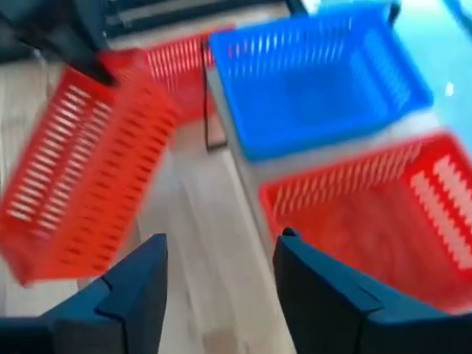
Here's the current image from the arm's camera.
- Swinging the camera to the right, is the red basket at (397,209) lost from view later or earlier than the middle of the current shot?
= later
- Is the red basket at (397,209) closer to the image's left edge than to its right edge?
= no
